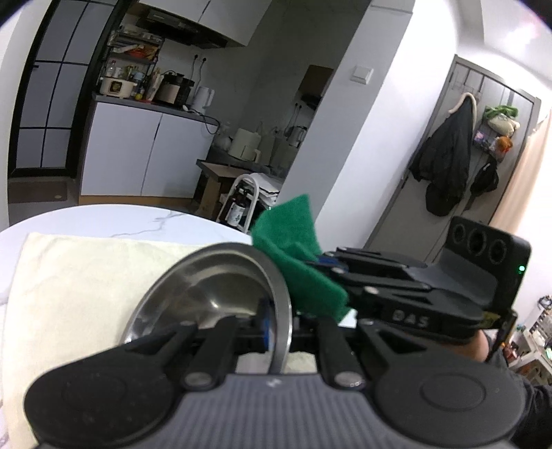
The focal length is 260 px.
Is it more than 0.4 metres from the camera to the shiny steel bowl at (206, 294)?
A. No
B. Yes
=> A. No
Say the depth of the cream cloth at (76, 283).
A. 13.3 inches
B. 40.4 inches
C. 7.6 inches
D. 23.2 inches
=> C. 7.6 inches
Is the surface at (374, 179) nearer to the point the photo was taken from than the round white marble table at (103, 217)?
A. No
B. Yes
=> A. No
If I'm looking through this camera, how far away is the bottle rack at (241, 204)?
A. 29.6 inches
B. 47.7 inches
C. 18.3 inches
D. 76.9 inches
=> B. 47.7 inches
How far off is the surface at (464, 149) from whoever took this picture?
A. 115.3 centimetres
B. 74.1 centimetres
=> A. 115.3 centimetres
